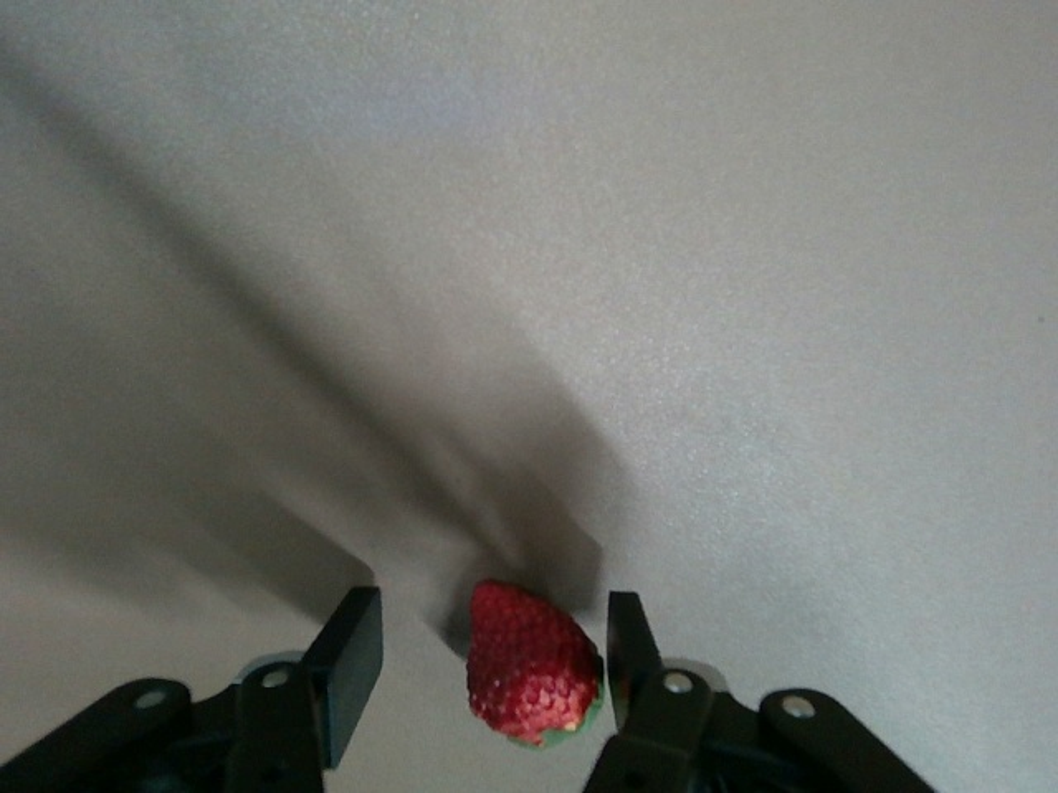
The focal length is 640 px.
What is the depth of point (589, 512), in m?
0.153
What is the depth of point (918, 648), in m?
0.177
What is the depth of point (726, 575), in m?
0.163
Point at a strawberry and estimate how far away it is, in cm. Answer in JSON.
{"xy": [534, 668], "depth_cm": 13.4}
